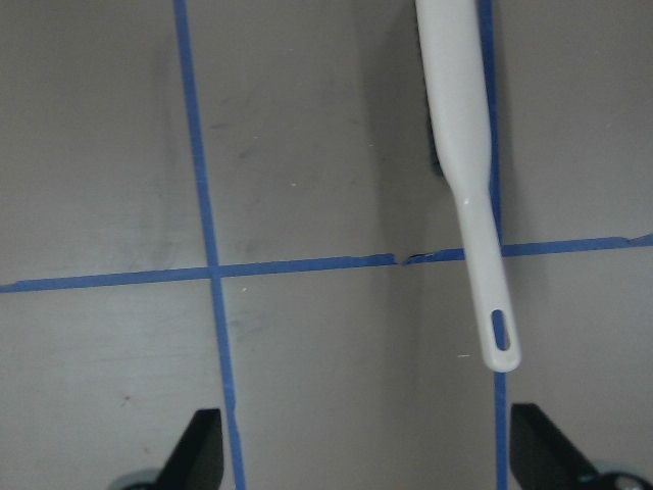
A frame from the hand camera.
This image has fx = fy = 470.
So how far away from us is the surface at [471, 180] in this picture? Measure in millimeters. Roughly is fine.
328 millimetres

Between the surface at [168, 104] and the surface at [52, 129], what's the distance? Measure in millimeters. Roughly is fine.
99 millimetres

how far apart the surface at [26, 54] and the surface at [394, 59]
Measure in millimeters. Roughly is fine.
293 millimetres

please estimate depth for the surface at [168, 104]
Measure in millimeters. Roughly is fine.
377 millimetres

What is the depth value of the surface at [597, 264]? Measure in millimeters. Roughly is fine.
391 millimetres

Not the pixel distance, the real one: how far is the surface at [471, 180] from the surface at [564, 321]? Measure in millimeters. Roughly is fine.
165 millimetres

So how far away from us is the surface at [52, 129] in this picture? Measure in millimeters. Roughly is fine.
382 millimetres

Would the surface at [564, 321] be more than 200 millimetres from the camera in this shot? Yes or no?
yes

